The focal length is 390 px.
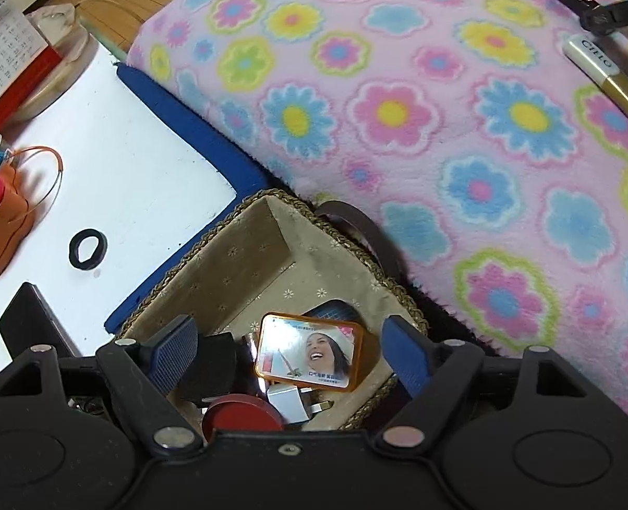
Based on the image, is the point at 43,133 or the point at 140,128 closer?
the point at 140,128

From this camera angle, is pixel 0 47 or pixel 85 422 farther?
pixel 0 47

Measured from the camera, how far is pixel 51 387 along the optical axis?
6.8 cm

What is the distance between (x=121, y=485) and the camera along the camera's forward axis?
4.7cm

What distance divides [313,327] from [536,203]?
194 millimetres

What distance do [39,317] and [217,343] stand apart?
0.683ft

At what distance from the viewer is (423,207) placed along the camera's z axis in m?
0.261

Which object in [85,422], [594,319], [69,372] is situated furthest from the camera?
[594,319]

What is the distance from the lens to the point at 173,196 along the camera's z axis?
386mm

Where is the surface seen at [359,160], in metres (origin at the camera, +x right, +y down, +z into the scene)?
(0.034, -0.069, 0.282)

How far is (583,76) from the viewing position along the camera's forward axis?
0.236m

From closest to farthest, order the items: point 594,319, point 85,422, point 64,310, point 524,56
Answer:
point 85,422
point 594,319
point 524,56
point 64,310

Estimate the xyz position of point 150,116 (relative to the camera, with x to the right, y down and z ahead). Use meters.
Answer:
(-0.207, -0.175, 0.443)

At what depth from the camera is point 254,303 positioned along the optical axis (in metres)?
0.388

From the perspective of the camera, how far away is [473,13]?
27.6cm

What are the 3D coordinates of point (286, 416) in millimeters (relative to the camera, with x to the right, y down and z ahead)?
(-23, 141, 318)

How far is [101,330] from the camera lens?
343mm

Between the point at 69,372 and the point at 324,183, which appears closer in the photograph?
the point at 69,372

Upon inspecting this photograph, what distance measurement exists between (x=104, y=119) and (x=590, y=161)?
55.8 centimetres

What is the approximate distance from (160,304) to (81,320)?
11.3 centimetres

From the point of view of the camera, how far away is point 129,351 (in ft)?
0.317

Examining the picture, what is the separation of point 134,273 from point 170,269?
0.065 meters
